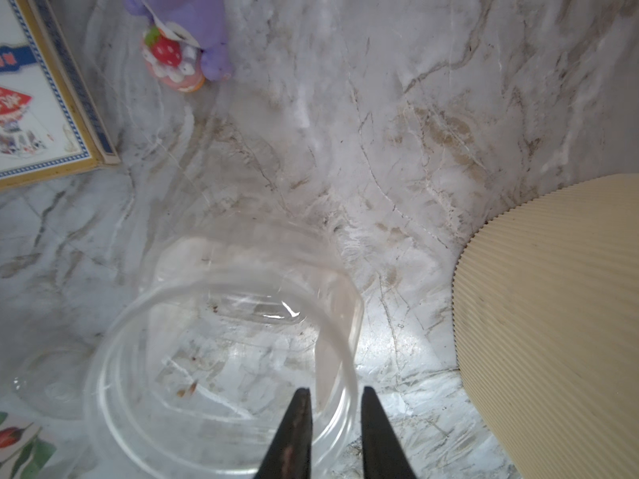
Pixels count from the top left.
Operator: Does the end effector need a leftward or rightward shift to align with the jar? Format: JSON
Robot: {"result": "left"}
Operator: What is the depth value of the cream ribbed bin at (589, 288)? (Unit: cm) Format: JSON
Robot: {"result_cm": 12.2}
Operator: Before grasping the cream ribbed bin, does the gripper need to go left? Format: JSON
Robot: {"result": false}
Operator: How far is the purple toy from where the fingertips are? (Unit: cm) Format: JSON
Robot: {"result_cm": 14.9}
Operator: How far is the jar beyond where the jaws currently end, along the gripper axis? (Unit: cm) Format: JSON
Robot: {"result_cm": 8.5}
